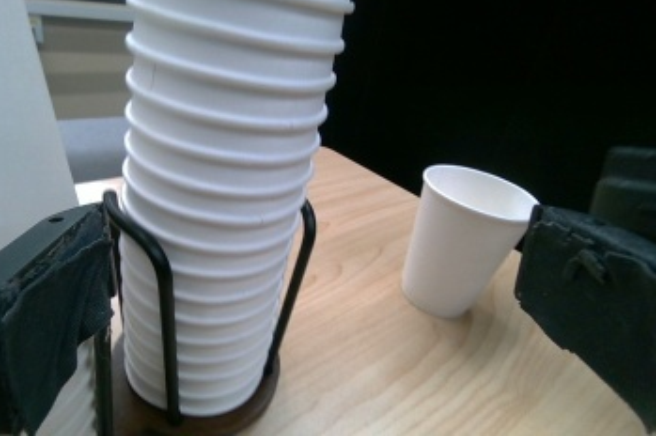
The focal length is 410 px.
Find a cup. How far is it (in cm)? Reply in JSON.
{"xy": [453, 271], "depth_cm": 32.0}
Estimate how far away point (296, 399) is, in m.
0.259
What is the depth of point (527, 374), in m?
0.303
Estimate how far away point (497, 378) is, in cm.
29.7
